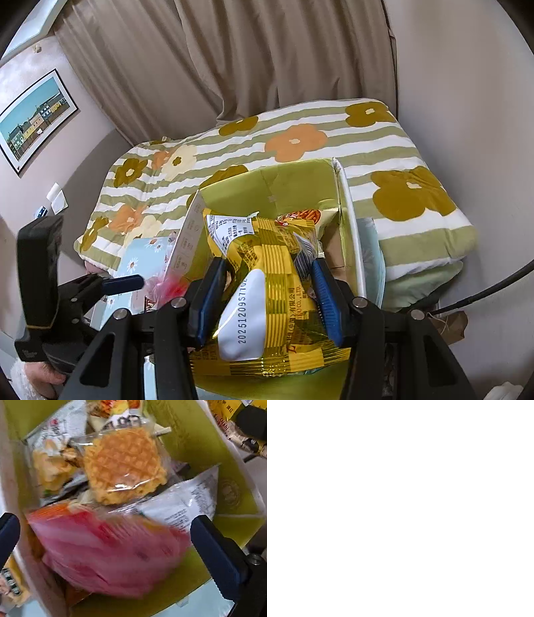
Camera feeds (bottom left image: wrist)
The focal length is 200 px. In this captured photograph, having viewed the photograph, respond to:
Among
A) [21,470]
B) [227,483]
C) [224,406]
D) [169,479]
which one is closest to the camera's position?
[224,406]

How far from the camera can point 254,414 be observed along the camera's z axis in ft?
0.338

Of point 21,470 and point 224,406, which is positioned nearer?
point 224,406

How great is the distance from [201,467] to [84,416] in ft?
0.592

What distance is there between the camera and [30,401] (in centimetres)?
22.8

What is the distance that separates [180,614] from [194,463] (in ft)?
0.784

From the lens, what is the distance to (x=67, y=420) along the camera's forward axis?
0.736 feet

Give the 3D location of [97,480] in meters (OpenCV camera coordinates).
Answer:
(-0.034, -0.026, 0.192)

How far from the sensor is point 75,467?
23.1 centimetres

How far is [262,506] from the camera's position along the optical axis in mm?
216

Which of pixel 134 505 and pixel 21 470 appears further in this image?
pixel 21 470

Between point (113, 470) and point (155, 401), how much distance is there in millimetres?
193

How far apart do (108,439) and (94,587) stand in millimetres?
152

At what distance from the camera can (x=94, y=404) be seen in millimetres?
274

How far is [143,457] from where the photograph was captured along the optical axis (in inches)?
7.96

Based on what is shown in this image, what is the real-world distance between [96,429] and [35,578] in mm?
201

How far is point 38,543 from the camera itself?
0.658ft

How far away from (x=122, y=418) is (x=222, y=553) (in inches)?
8.65

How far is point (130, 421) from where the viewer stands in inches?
9.79

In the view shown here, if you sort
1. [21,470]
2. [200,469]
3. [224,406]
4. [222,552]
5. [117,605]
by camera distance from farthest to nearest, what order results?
[200,469] → [21,470] → [117,605] → [224,406] → [222,552]

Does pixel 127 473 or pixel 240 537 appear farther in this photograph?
pixel 240 537

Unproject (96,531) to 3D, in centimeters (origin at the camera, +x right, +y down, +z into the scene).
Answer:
(-2.9, 1.9, 16.2)

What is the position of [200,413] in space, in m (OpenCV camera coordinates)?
(0.092, -0.120, 0.242)
